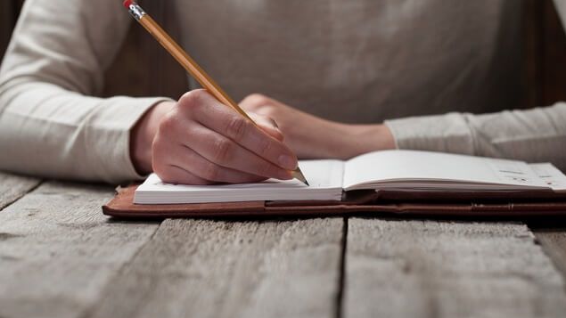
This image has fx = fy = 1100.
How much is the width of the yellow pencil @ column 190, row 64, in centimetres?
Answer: I'd put it at 0.8 cm.
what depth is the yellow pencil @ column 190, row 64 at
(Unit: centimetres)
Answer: Estimated at 76.6 cm.
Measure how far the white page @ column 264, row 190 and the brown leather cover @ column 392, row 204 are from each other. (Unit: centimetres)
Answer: That's roughly 8.6 cm.
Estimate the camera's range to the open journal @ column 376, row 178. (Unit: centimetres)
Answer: The open journal @ column 376, row 178 sits about 72.5 cm away.
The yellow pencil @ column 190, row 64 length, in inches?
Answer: I'd put the yellow pencil @ column 190, row 64 at 7.1 in.
